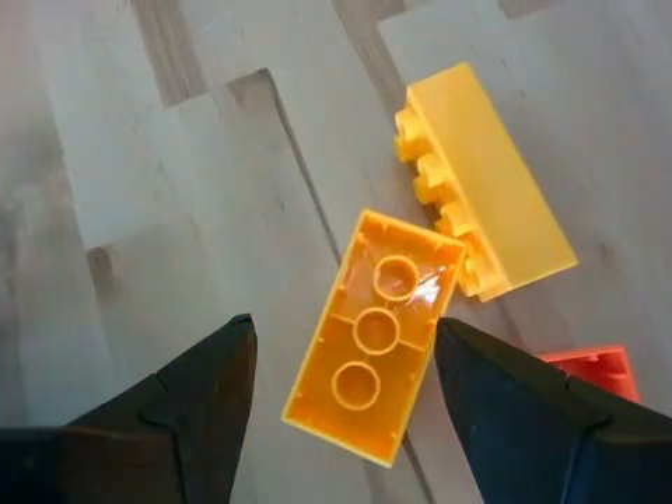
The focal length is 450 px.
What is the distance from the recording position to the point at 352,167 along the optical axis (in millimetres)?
161

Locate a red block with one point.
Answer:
(590,370)

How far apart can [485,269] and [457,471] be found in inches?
2.46

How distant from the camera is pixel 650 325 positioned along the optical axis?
142 mm

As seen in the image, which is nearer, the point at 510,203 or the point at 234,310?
the point at 510,203

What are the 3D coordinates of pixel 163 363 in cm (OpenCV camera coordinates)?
(-5.9, 3.8, 15.1)

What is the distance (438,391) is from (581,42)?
5.15 inches

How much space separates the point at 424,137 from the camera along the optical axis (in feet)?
0.441

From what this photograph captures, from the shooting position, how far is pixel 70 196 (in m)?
0.167

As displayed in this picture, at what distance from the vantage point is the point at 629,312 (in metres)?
0.144

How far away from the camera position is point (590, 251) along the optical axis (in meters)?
0.149

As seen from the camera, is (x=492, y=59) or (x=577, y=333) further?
(x=492, y=59)

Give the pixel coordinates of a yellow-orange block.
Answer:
[373, 336]

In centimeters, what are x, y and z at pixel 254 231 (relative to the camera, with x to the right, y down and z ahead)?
(-2.9, -0.7, 15.9)

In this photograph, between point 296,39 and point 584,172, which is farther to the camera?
point 296,39

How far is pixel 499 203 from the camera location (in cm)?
12.3

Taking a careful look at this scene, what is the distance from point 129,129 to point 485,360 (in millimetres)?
155

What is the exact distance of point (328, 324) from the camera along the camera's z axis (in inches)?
5.18

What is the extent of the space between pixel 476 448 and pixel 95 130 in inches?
6.75
